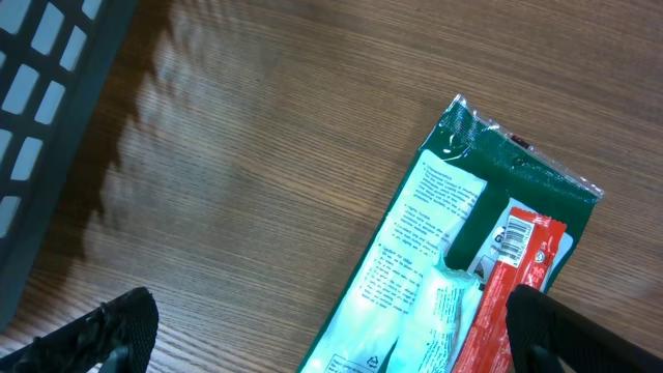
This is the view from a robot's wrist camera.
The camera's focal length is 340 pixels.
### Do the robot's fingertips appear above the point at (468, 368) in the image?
Yes.

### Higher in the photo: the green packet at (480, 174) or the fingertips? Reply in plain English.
The green packet at (480, 174) is higher in the photo.

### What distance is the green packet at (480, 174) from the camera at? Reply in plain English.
The depth is 0.245 meters.

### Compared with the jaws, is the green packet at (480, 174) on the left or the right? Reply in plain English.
right

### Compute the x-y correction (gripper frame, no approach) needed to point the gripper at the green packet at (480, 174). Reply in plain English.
Move 0.107 meters to the right and 0.026 meters down.

